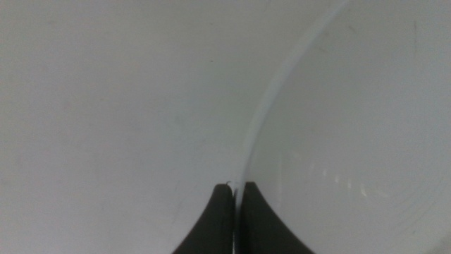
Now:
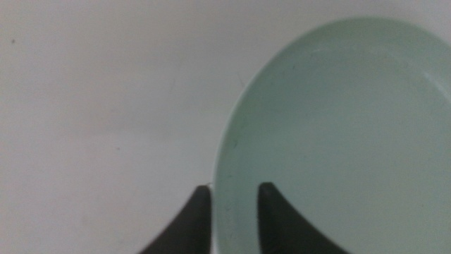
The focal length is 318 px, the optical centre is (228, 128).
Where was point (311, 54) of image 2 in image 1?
out of view
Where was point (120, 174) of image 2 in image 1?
[216, 79]
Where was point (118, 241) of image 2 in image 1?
[207, 134]
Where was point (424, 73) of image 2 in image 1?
out of view
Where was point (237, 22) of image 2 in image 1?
out of view
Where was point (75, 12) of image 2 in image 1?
out of view
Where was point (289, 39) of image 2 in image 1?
out of view
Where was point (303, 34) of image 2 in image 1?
out of view
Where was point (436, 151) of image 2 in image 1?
out of view
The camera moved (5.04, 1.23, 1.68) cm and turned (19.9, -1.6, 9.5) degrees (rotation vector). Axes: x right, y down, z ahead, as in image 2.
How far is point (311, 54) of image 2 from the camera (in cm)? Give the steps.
Match in image 1: out of view, so can't triangulate
Estimated depth ≈ 18.2 cm
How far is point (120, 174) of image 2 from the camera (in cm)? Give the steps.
Match in image 1: (216, 79)
Lens distortion: small
With the camera's turn undone = (216, 79) rotated by (-19.9, 1.6, -9.5) degrees = (226, 192)
Disparity in x = 226 − 120 = 106 px
Pixels from centre = 226 − 228 = -2 px
Depth = (focal length × move right − pixels from centre × move ahead) ÷ disparity = (318 × 5.04 − (-2) × 1.68) ÷ 106 = (1602.72 − (-3.36)) ÷ 106 = 1606.08 ÷ 106 = 15.2 cm
